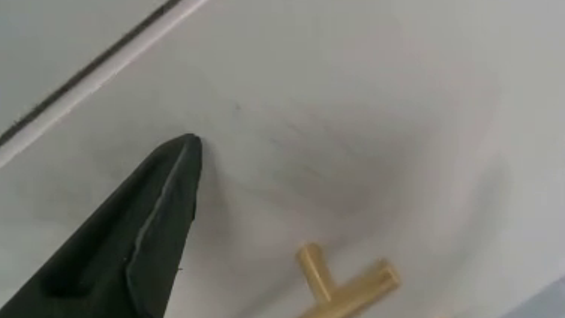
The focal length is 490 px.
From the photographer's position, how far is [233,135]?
152mm

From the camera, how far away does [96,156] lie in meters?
0.14

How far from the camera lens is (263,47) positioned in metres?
0.13

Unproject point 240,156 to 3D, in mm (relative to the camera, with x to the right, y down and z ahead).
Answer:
(-13, -1, 158)

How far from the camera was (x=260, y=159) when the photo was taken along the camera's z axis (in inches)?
6.34

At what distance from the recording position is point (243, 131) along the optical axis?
152 millimetres

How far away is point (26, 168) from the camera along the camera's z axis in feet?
0.46

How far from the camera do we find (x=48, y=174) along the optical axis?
142 millimetres

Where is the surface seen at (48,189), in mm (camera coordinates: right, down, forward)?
(-64, 9, 145)

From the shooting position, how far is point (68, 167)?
0.14 meters

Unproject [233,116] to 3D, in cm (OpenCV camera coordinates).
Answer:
(-1.4, -1.3, 14.7)

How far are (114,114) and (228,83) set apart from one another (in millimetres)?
31

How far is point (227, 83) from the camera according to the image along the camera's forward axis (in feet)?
0.46
